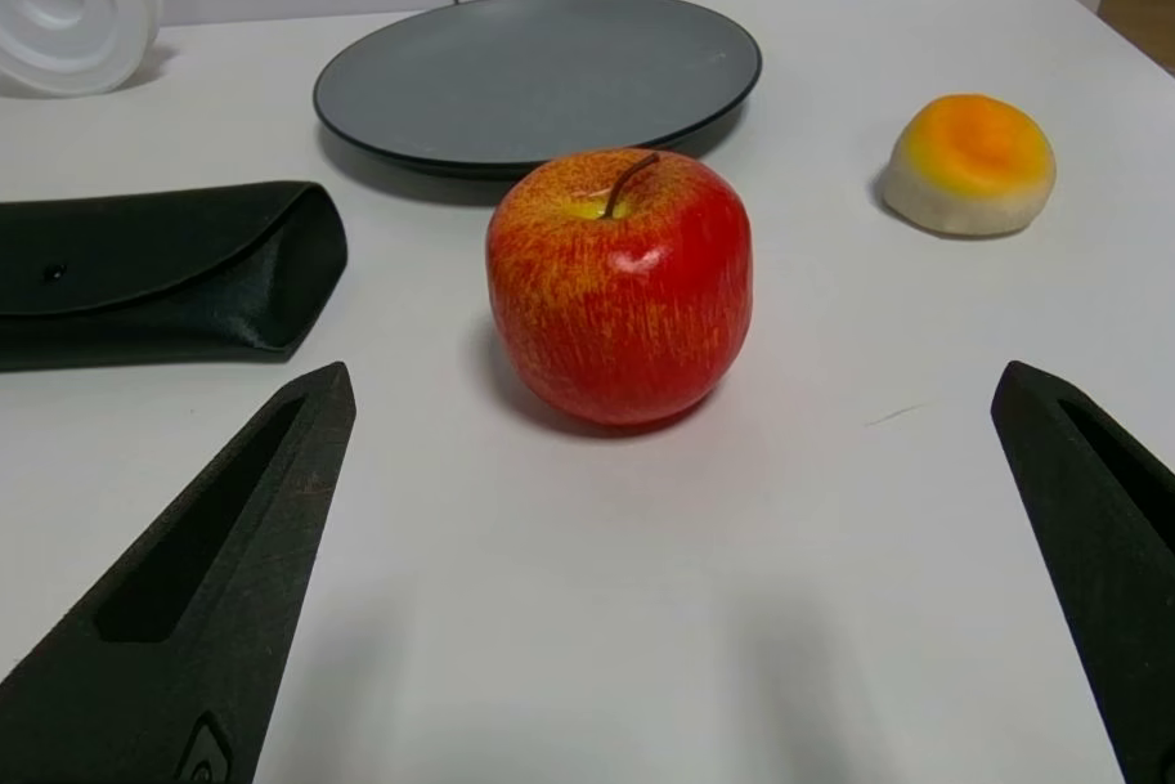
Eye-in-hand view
What width must the gripper clear to close on the red apple at (x=617, y=285)? Reply in plain English.
The red apple at (x=617, y=285): about 74 mm.
Which one is more in the foreground, the black case at (x=89, y=273) or the red apple at (x=617, y=285)? Reply in plain English.
The red apple is nearer the lens.
